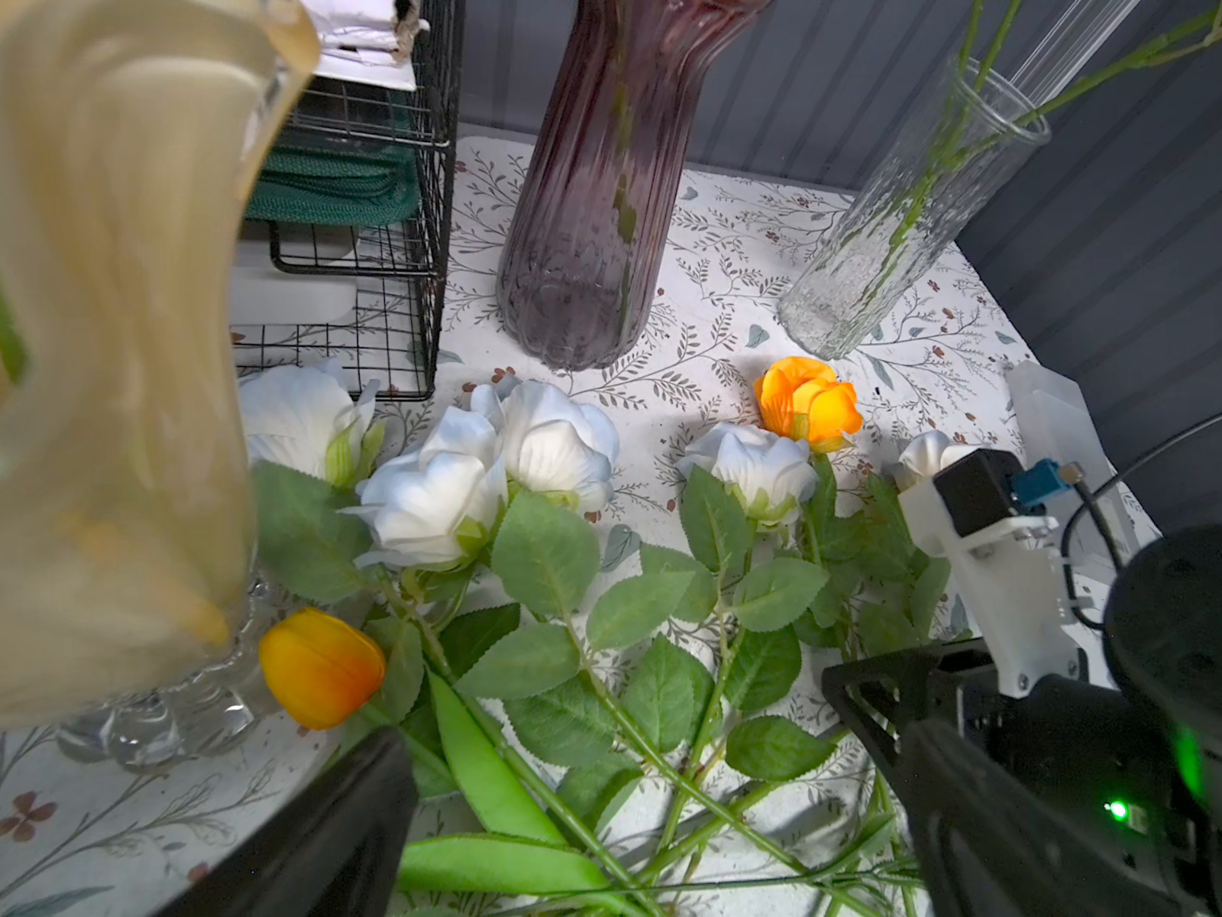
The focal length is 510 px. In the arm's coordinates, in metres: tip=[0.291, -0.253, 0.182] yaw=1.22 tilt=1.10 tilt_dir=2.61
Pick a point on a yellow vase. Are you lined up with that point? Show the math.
Yellow vase: pixel (126, 103)
Where the gripper would land if lowered vertically: (533, 795)
Gap right in the image ≈ -0.087 m
Gap up in the image ≈ 0.057 m
Image right, in the arm's axes = (cos(yaw), sin(yaw)) = (cos(1.22), sin(1.22)) = (0.344, 0.939)
Image up, in the arm's axes = (-sin(yaw), cos(yaw)) = (-0.939, 0.344)
Move = gap right × image right + gap up × image up = -0.087 × (0.344, 0.939) + 0.057 × (-0.939, 0.344) = (-0.083, -0.062) m
New position = tip + move = (0.291, -0.253) + (-0.083, -0.062) = (0.208, -0.315) m
Distance to move = √((-0.083)² + (-0.062)²) = 0.104 m
Lined up (within 0.02 m)? 0.104 ≥ 0.02, so no
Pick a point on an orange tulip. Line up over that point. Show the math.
Orange tulip: pixel (324, 666)
Where the gripper would land if lowered vertically: (533, 795)
Gap right in the image ≈ -0.086 m
Gap up in the image ≈ 0.036 m
Image right, in the arm's axes = (cos(yaw), sin(yaw)) = (cos(1.22), sin(1.22)) = (0.344, 0.939)
Image up, in the arm's axes = (-sin(yaw), cos(yaw)) = (-0.939, 0.344)
Move = gap right × image right + gap up × image up = -0.086 × (0.344, 0.939) + 0.036 × (-0.939, 0.344) = (-0.063, -0.068) m
New position = tip + move = (0.291, -0.253) + (-0.063, -0.068) = (0.228, -0.321) m
Distance to move = √((-0.063)² + (-0.068)²) = 0.093 m
Lined up already (within 0.02 m)? 0.093 ≥ 0.02, so no
